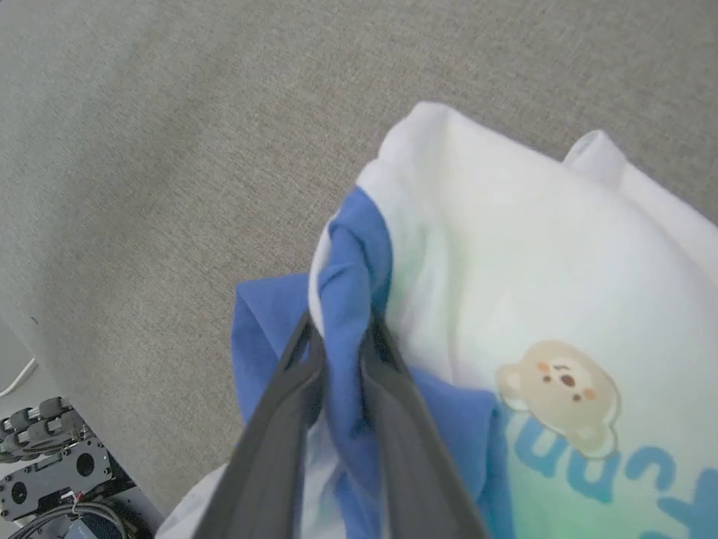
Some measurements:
farther from camera (point column 149, row 165 vs point column 556, row 98) ... point column 149, row 165
sensor-to-point column 659, row 30 distance ... 14 cm
camera range to point column 469, row 61 ... 15 cm
